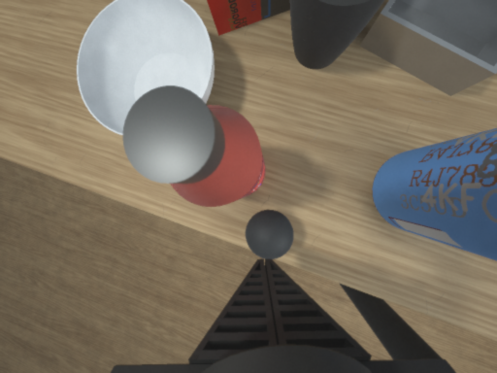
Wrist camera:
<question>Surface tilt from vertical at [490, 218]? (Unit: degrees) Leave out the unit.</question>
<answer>0</answer>
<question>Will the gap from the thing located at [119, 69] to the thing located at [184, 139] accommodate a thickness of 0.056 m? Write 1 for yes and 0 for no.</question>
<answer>0</answer>
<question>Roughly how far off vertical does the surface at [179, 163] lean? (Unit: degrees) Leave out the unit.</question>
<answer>90</answer>
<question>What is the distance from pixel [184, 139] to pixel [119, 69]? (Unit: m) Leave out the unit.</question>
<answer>0.199</answer>
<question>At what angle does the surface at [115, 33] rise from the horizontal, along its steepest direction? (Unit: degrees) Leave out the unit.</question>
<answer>66</answer>
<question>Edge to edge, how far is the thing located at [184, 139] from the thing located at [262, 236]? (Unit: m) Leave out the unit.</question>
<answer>0.018</answer>
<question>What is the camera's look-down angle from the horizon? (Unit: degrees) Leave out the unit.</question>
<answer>83</answer>
